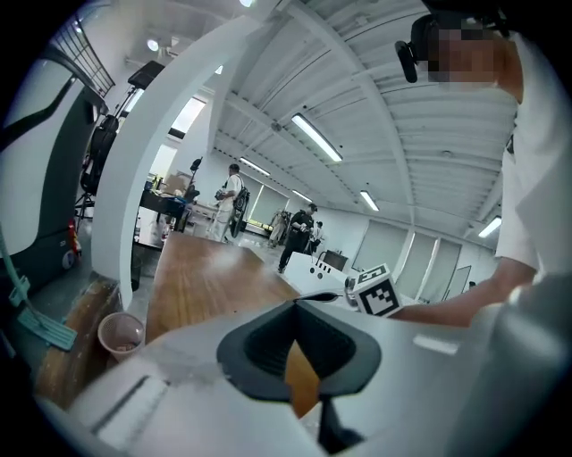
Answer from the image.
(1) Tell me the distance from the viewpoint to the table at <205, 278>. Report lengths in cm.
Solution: Looks like 44.4 centimeters.
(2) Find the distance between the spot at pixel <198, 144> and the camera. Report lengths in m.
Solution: The depth is 3.918 meters.
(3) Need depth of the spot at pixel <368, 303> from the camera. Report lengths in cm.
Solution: I'd say 19.0 centimeters.
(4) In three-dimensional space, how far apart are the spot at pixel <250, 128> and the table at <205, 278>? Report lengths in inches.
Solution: Somewhere around 138.6 inches.
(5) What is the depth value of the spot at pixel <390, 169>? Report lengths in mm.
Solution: Close to 2255 millimeters.
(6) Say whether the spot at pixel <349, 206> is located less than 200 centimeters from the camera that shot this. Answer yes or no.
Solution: no
